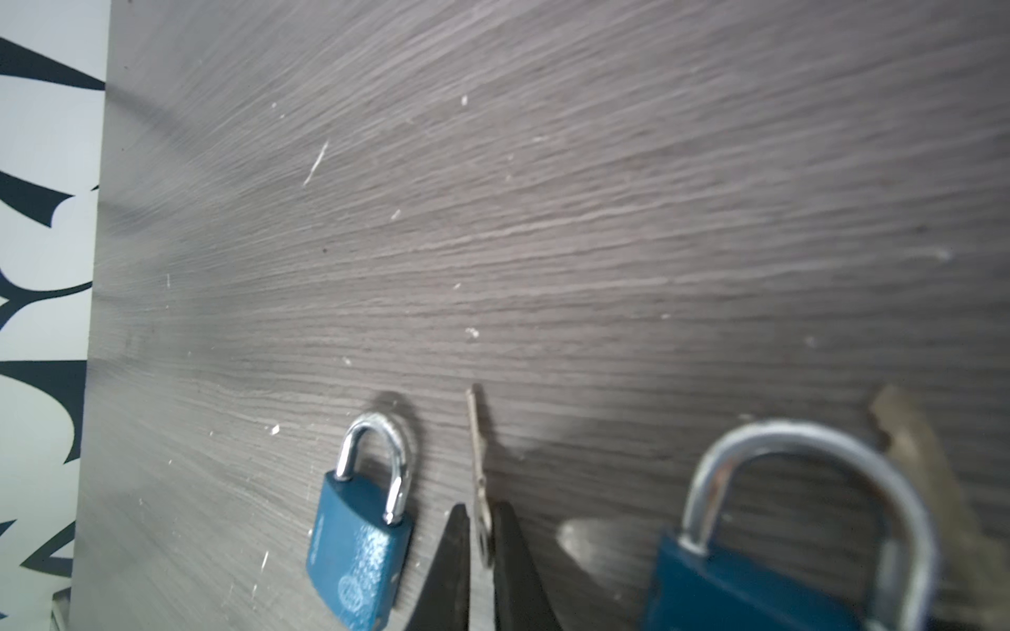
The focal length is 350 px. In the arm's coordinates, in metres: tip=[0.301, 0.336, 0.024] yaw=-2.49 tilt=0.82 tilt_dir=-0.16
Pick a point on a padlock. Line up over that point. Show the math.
Padlock: at (363, 522)
Going straight down, the gripper lands at: (483, 518)
Gap right in the image ≈ -0.041 m
Gap up in the image ≈ -0.008 m
Image right, in the arm's axes = (cos(yaw), sin(yaw)) = (cos(-2.49), sin(-2.49)) = (-0.795, -0.606)
Image up, in the arm's axes = (-sin(yaw), cos(yaw)) = (0.606, -0.795)
Move = gap right × image right + gap up × image up = -0.041 × (-0.795, -0.606) + (-0.008) × (0.606, -0.795) = (0.028, 0.031) m
New position = tip + move = (0.301, 0.336) + (0.028, 0.031) = (0.329, 0.367) m
Length of the move = √(0.028² + 0.031²) = 0.042 m
Already lined up (within 0.02 m)? 0.042 ≥ 0.02, so no
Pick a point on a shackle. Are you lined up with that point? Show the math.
Shackle: at (889, 485)
Going straight down, the gripper lands at: (483, 518)
Gap right in the image ≈ 0.077 m
Gap up in the image ≈ 0.022 m
Image right, in the arm's axes = (cos(yaw), sin(yaw)) = (cos(-2.49), sin(-2.49)) = (-0.795, -0.606)
Image up, in the arm's axes = (-sin(yaw), cos(yaw)) = (0.606, -0.795)
Move = gap right × image right + gap up × image up = 0.077 × (-0.795, -0.606) + 0.022 × (0.606, -0.795) = (-0.048, -0.064) m
New position = tip + move = (0.301, 0.336) + (-0.048, -0.064) = (0.253, 0.272) m
Length of the move = √((-0.048)² + (-0.064)²) = 0.080 m
Lined up (within 0.02 m)? 0.080 ≥ 0.02, so no
